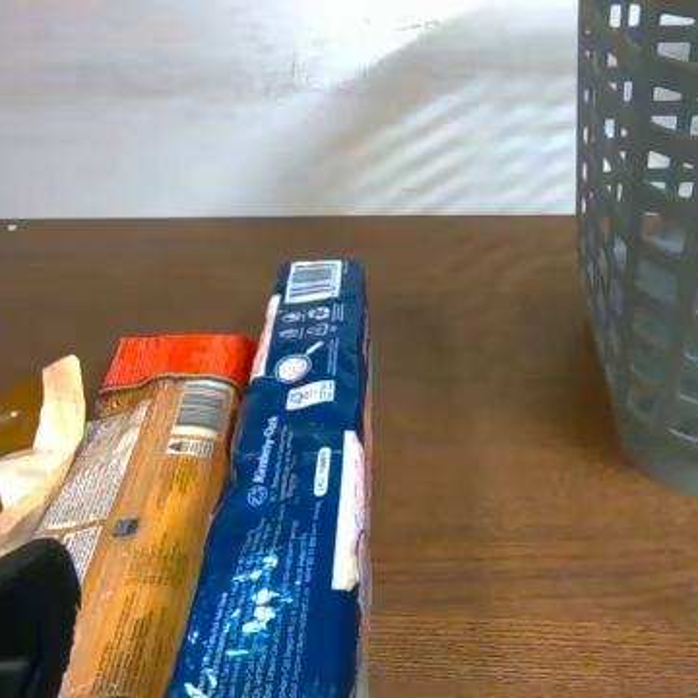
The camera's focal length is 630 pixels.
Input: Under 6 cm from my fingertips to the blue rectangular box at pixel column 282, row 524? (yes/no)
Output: no
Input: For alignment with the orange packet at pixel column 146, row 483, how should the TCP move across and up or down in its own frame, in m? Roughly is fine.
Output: 0.13 to the left and 0.11 down
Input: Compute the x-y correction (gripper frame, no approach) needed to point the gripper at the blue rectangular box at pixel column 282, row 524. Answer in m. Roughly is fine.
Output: 0.05 to the left and 0.08 down
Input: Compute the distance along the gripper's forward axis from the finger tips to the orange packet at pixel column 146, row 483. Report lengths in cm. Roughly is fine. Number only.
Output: 16
